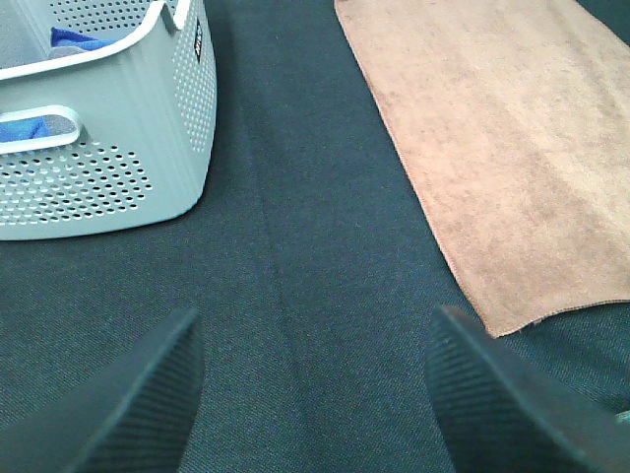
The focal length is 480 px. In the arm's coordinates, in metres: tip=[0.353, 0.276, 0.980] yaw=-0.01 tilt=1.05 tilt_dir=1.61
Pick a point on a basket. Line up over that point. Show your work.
Basket: at (136, 98)
Where the gripper would land: below the picture
Error right in the picture ≈ -0.140 m
Error up in the picture ≈ 0.251 m
Picture right, in the arm's axes = (cos(yaw), sin(yaw)) = (cos(-0.01), sin(-0.01)) = (1.000, -0.010)
Picture up, in the arm's axes = (-sin(yaw), cos(yaw)) = (0.010, 1.000)
Move = error right × picture right + error up × picture up = -0.140 × (1.000, -0.010) + 0.251 × (0.010, 1.000) = (-0.137, 0.252) m
Goal = tip + move = (0.353, 0.276) + (-0.137, 0.252) = (0.216, 0.528) m
Length of the move = √((-0.137)² + 0.252²) = 0.287 m
Lined up before the move (within 0.02 m)? 0.287 ≥ 0.02, so no
